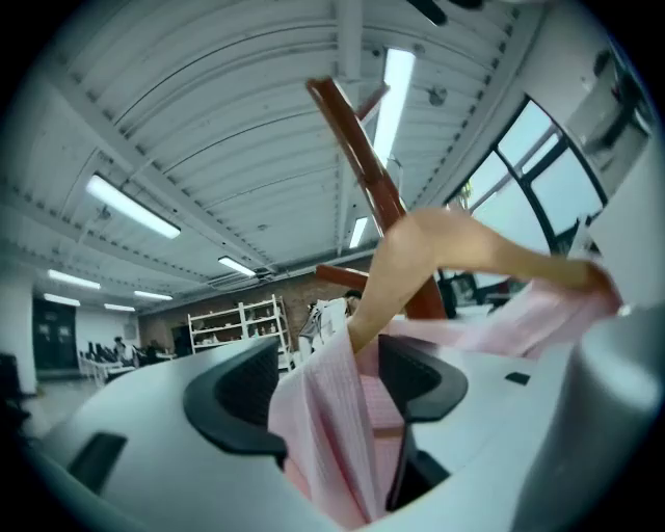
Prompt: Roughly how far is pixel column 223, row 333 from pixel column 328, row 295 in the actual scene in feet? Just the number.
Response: 10

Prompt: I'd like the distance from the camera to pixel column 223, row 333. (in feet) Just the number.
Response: 12

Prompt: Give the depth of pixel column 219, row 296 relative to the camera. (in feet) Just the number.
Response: 13

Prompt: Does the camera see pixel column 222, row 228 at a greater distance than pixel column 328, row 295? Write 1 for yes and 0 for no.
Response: 0

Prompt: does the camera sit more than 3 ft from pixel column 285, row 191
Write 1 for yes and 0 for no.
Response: 1

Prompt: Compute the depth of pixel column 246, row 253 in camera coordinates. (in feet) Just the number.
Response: 9

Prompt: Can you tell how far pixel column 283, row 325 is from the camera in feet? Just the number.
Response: 12

